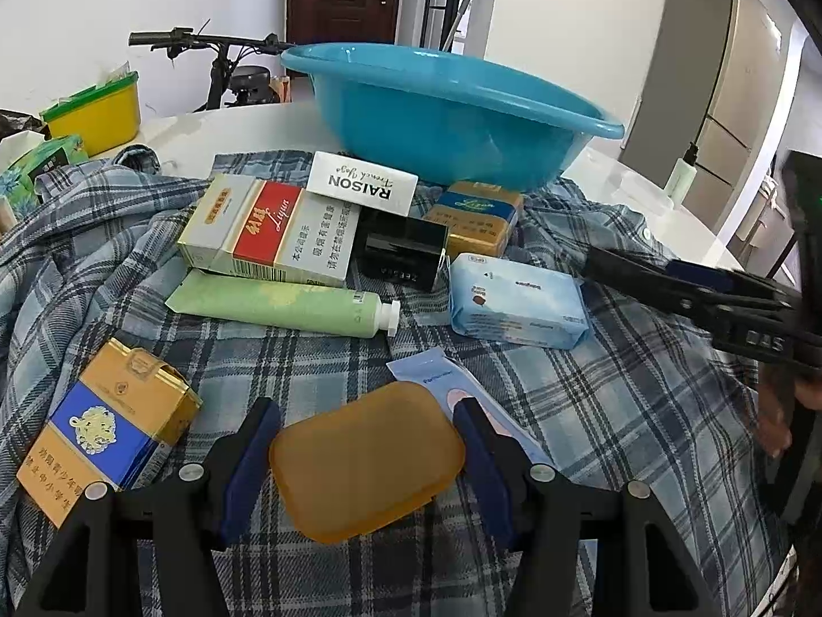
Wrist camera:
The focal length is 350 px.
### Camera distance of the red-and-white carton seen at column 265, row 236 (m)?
0.17

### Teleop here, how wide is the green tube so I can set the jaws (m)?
0.02

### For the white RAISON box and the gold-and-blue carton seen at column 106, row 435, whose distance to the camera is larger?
white RAISON box

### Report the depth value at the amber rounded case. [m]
0.10

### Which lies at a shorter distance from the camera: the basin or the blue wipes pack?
blue wipes pack

